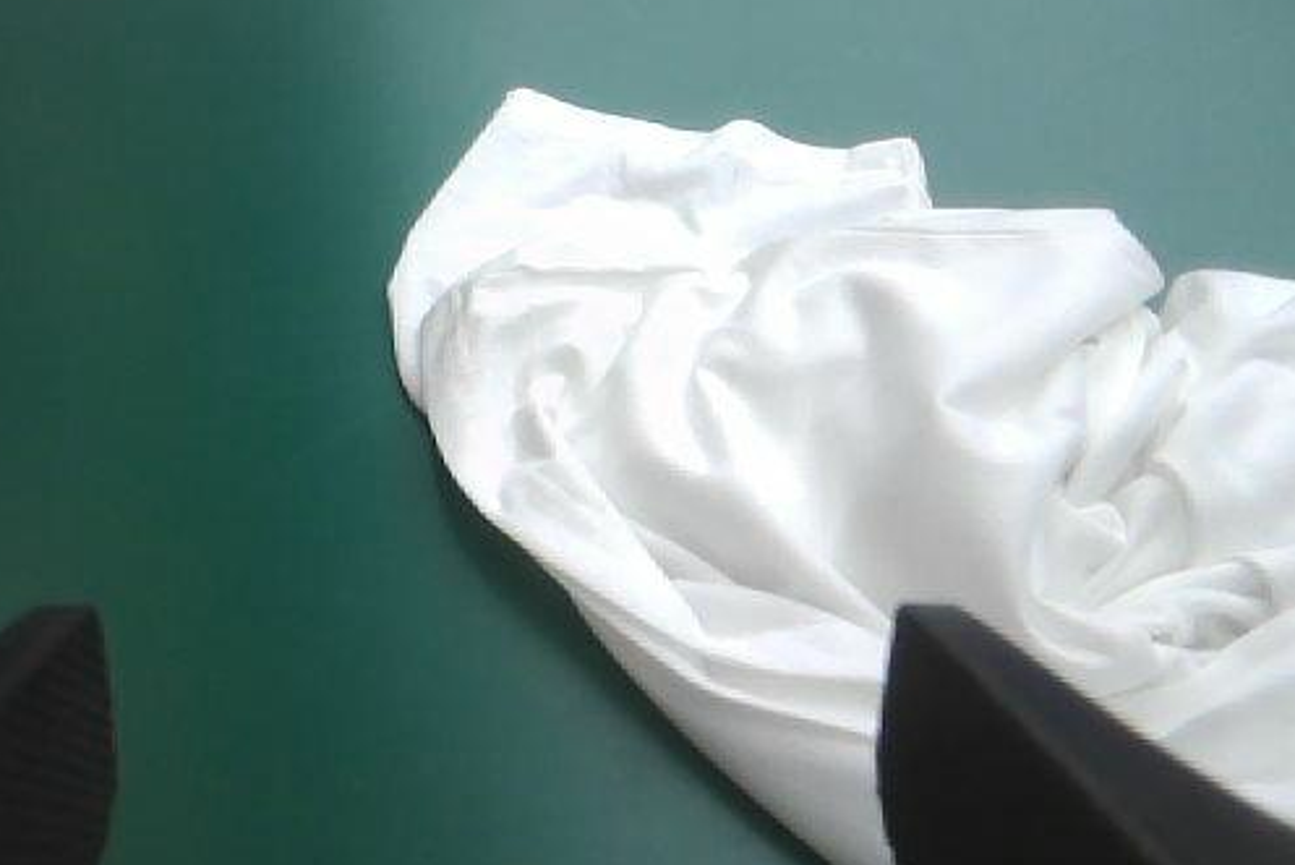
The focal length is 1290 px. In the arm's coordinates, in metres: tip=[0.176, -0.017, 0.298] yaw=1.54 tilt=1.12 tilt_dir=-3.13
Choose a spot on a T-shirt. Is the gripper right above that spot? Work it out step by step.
T-shirt: pixel (789, 445)
Where the gripper would land: below the picture
Offset right in the picture ≈ 0.079 m
Offset up in the picture ≈ 0.209 m
Picture right, in the arm's axes = (cos(yaw), sin(yaw)) = (cos(1.54), sin(1.54)) = (0.031, 1.000)
Picture up, in the arm's axes = (-sin(yaw), cos(yaw)) = (-1.000, 0.031)
Move = offset right · picture right + offset up · picture up = 0.079 · (0.031, 1.000) + 0.209 · (-1.000, 0.031) = (-0.207, 0.085) m
Goal = tip + move = (0.176, -0.017) + (-0.207, 0.085) = (-0.031, 0.068) m
Length of the move = √((-0.207)² + 0.085²) = 0.224 m
Lined up (within 0.02 m)? 0.224 ≥ 0.02, so no
